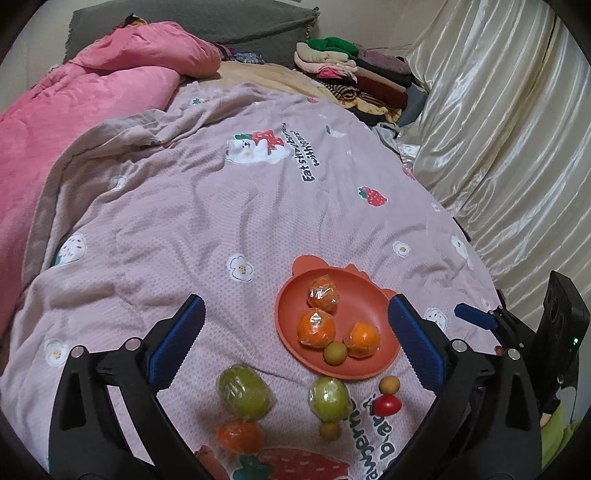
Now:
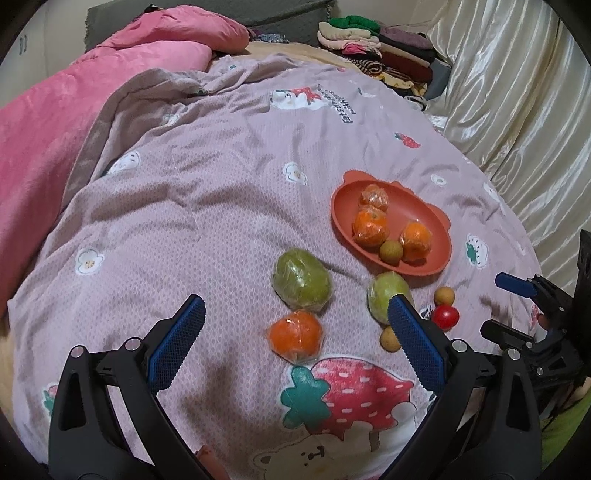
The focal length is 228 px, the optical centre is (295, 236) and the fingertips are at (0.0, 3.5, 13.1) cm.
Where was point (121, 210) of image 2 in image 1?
[76, 302]
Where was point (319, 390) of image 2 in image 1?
[264, 471]
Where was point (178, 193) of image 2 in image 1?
[124, 292]
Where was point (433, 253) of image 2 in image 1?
[380, 351]
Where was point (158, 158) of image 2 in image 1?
[103, 247]
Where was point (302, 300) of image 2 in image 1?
[243, 414]
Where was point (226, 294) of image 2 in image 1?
[178, 403]
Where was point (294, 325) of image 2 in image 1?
[237, 436]
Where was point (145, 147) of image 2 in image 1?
[91, 227]
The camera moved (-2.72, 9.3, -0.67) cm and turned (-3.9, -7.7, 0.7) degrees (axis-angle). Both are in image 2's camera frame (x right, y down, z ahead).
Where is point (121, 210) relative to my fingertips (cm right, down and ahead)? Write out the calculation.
Same point in image 1: (76, 302)
Lens distortion: too large to triangulate
Estimated depth ≈ 19.4 cm
Right of the camera ≈ -18.9 cm
Down from the camera ≈ -2.9 cm
Offset = (right, down, depth) - fingertips = (-18.9, -2.9, 19.4) - (0.0, 3.5, 13.1) = (-18.9, -6.4, 6.3) cm
Would closing now pinch that exact spot? no
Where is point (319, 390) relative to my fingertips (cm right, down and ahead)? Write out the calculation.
Same point in image 1: (264, 471)
Lens distortion: too large to triangulate
Estimated depth ≈ 15.0 cm
Right of the camera ≈ 1.9 cm
Down from the camera ≈ 12.3 cm
Offset = (right, down, depth) - fingertips = (1.9, 12.3, 15.0) - (0.0, 3.5, 13.1) = (1.9, 8.8, 1.9) cm
Would closing now pinch that exact spot? no
